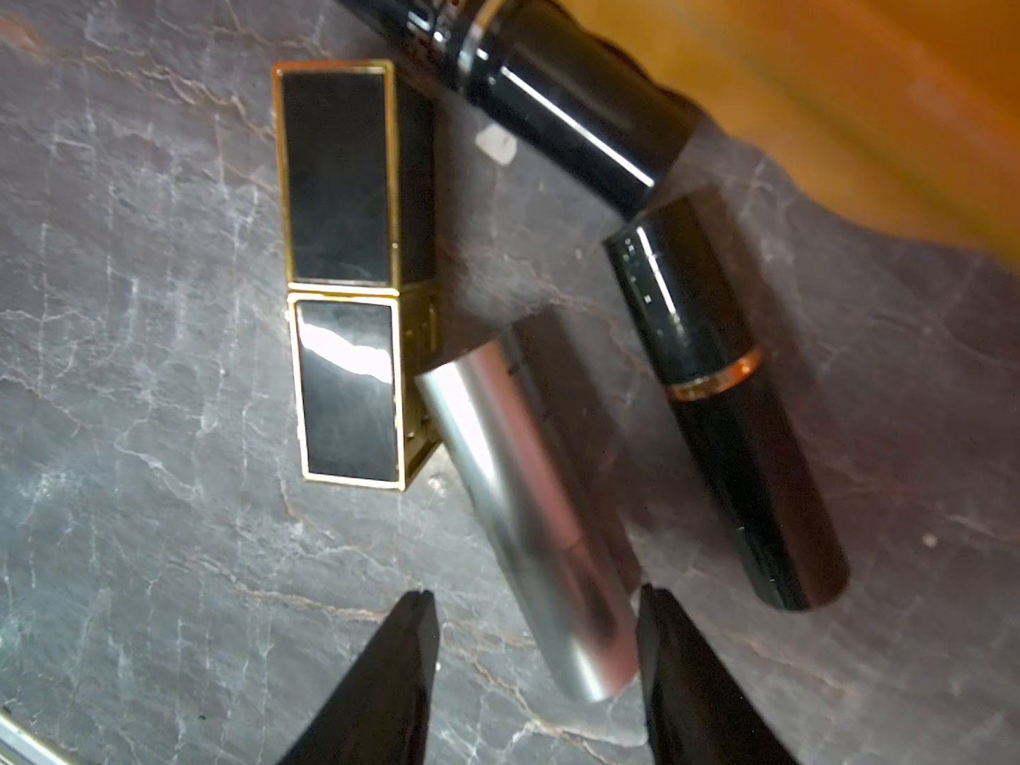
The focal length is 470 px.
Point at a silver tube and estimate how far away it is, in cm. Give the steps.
Position in the image: (482, 397)
Edges: (463, 355), (614, 693)
Size in the image = √((614 − 463)² + (693 − 355)²) = 370 px
Actual size ≈ 7.4 cm
Depth = focal length × actual size / size in the image = 470 × 7.4 / 370 = 9.4 cm
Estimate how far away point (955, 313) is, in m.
0.096
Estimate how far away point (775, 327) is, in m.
0.101
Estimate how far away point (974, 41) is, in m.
0.083
